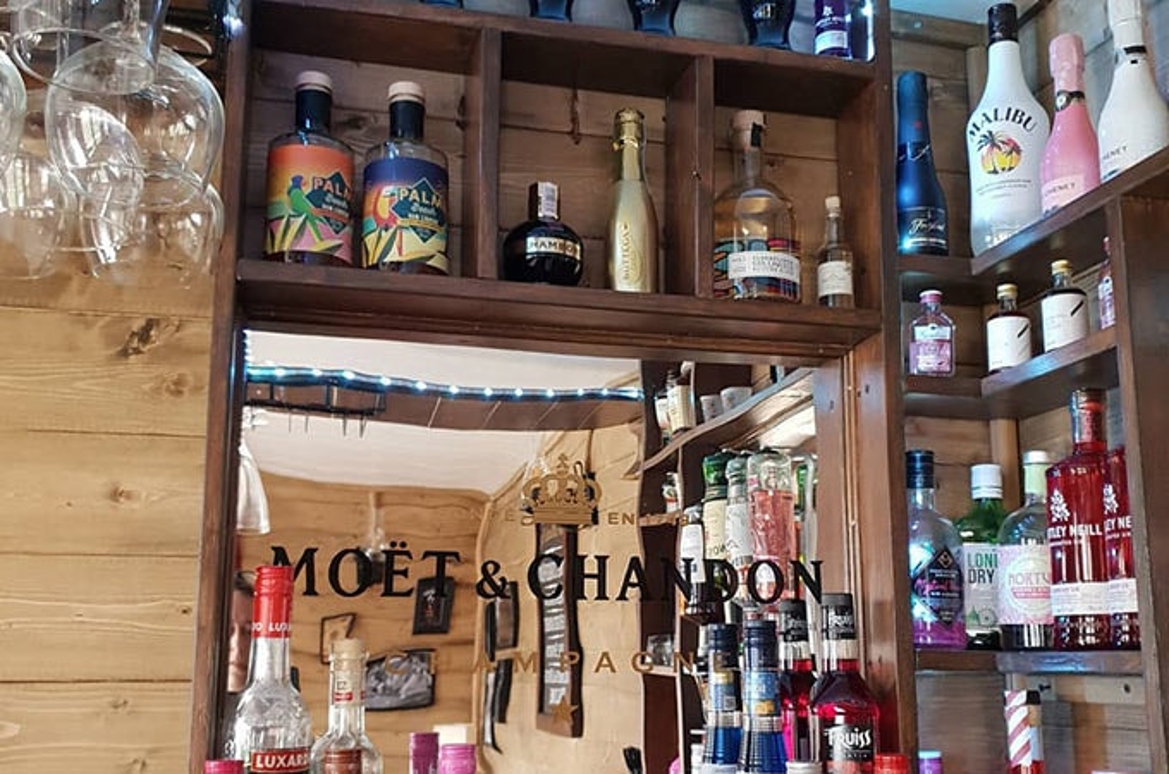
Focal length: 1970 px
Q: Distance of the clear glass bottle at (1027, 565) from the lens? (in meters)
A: About 2.20 metres.
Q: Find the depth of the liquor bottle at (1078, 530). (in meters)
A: 2.15 metres or so.
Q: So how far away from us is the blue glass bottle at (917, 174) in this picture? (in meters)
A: Maybe 2.38 metres.
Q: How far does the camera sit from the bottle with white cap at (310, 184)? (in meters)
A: I'd estimate 2.09 metres.
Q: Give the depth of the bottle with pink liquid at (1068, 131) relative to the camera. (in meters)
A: That's 2.26 metres.
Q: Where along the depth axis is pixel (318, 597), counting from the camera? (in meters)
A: Maybe 2.14 metres.
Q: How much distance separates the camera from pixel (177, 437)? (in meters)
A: Estimated at 2.04 metres.
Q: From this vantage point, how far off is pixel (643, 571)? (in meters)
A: It's about 2.25 metres away.
